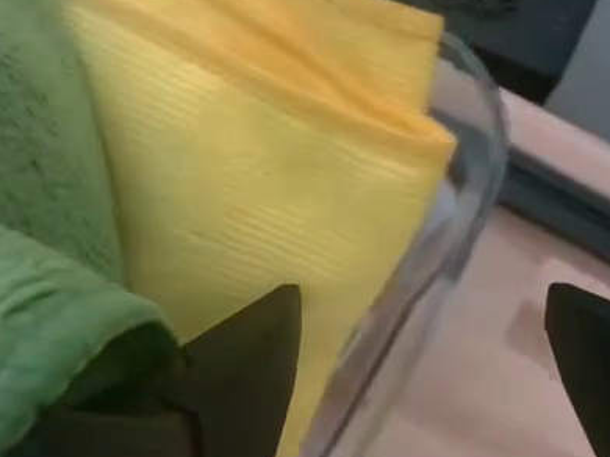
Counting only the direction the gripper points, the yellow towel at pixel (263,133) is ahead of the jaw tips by 0.03 metres.
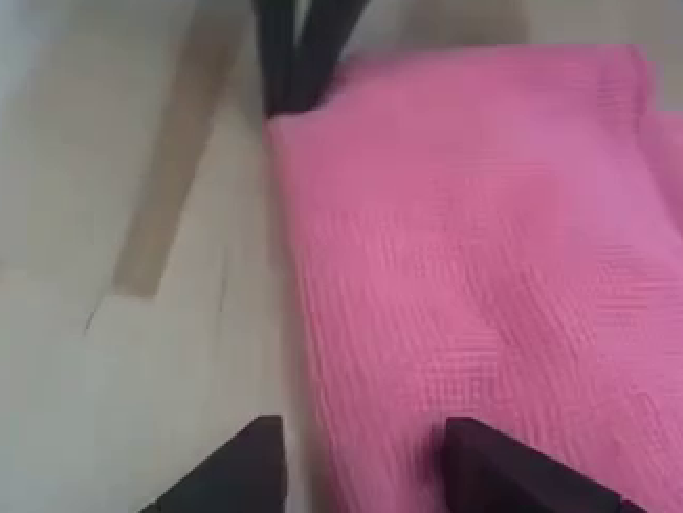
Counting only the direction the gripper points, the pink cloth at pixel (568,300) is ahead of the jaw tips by 0.03 metres.
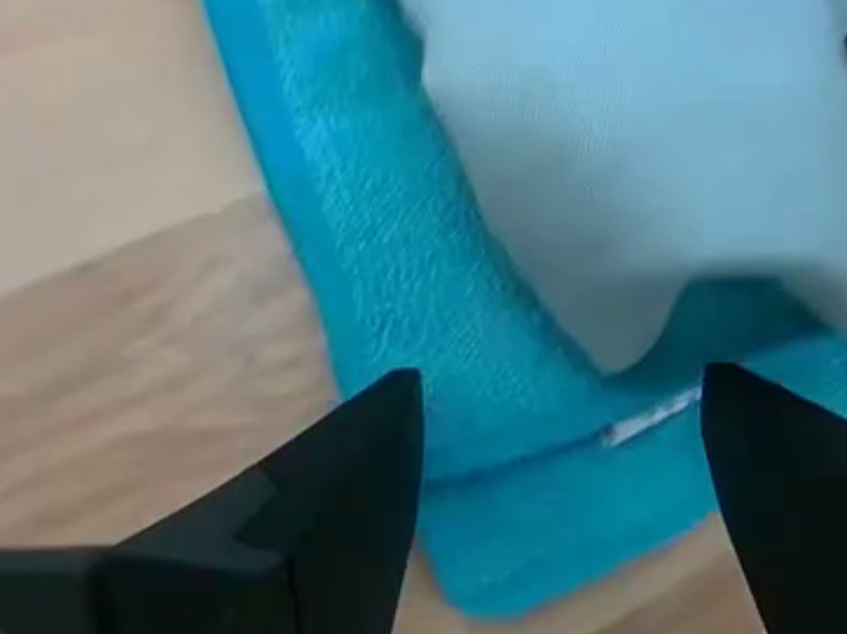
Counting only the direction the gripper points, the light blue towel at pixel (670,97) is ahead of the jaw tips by 0.03 metres.
